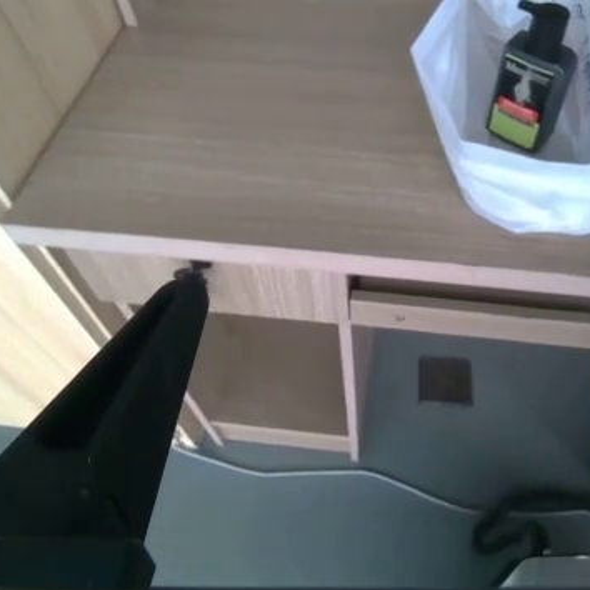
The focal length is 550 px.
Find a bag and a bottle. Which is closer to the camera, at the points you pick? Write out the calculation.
Bag: at (562, 190), depth ≈ 41.6 cm
Bottle: at (537, 67), depth ≈ 46.3 cm
Compare the depths: 41.6 < 46.3
Answer: bag
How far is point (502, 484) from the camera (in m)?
1.036
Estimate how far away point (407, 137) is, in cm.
53.9
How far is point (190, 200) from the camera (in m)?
0.490
